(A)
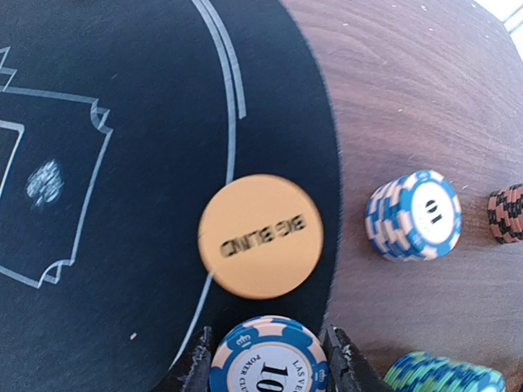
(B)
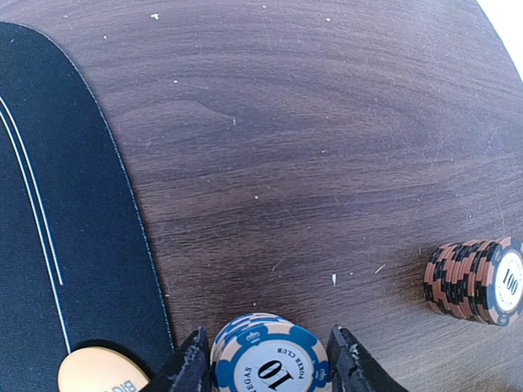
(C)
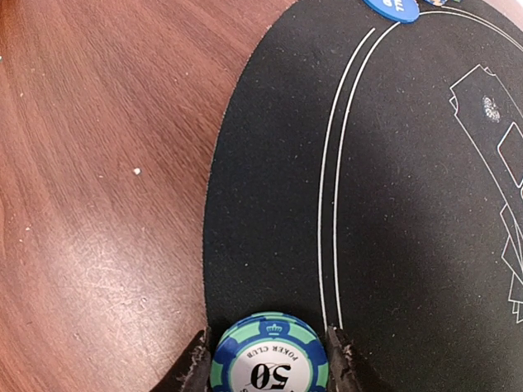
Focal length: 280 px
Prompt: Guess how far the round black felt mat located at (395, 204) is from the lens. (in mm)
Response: 116 mm

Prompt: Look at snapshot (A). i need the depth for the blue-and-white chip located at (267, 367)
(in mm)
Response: 78 mm

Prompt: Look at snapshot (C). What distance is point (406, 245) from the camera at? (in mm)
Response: 113 mm

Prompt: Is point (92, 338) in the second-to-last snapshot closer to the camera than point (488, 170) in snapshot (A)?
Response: Yes

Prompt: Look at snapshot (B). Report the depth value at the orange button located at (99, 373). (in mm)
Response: 88 mm

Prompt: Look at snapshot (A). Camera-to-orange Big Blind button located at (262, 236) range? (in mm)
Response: 108 mm

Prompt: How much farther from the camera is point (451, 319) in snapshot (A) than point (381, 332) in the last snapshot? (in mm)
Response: 20 mm

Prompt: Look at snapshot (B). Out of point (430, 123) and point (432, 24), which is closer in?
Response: Point (430, 123)

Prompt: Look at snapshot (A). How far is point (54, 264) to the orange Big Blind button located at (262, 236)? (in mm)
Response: 88 mm

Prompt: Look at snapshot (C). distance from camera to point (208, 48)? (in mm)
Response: 124 mm

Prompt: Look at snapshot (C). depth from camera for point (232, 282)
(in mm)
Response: 101 mm

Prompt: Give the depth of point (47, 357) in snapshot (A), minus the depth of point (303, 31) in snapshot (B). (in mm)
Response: -64 mm

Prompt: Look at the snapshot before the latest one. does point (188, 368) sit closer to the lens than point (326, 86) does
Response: Yes

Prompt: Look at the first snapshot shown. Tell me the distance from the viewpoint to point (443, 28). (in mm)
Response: 195 mm

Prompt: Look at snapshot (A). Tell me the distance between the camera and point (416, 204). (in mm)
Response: 107 mm

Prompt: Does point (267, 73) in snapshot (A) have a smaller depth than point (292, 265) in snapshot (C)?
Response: No

